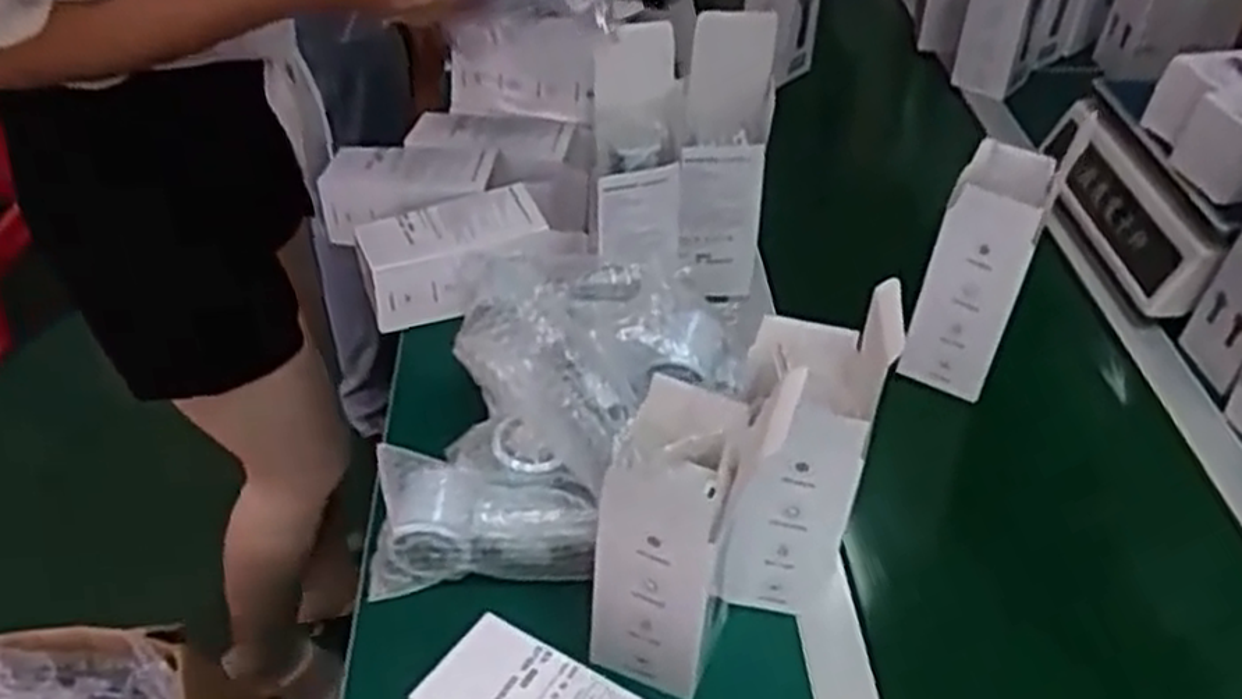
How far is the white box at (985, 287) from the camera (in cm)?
83.8
